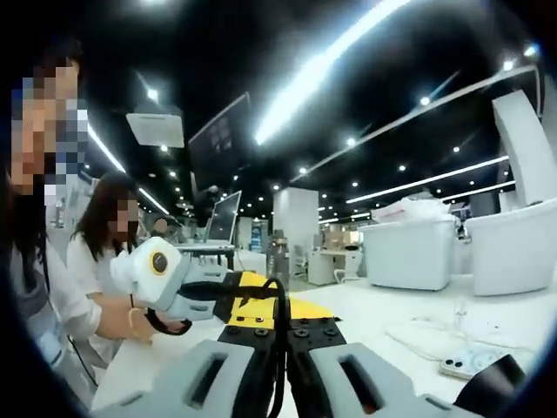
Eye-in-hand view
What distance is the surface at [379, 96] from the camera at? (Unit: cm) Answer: About 212.5 centimetres.
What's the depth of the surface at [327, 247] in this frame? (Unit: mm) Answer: About 4292 millimetres.
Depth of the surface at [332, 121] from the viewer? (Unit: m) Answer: About 2.912 metres.
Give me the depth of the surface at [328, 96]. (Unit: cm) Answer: About 233.4 centimetres.
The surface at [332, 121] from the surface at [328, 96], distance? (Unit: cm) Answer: About 62.0 centimetres.
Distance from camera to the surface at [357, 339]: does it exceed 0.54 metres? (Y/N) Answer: N.
